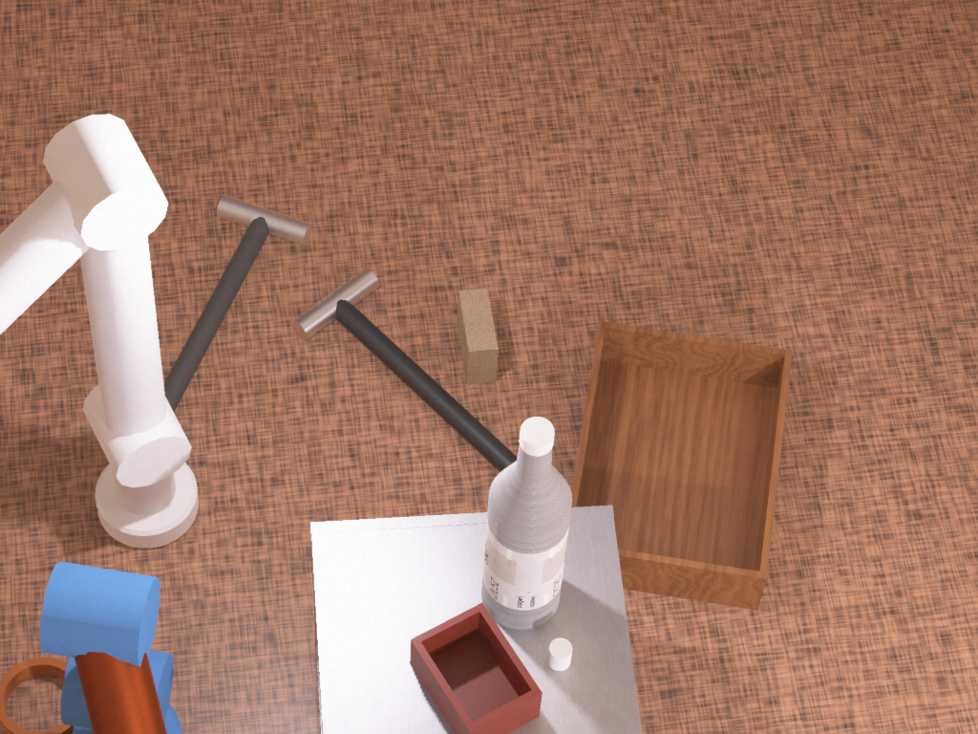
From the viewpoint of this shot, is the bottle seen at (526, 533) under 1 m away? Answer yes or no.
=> No
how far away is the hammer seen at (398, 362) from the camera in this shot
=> 2.90 m or so.
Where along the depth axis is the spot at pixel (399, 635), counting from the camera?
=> The spot at pixel (399, 635) sits about 2.46 m away.
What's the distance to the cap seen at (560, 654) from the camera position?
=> Estimated at 2.42 m.
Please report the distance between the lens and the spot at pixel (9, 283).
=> Approximately 2.30 m.
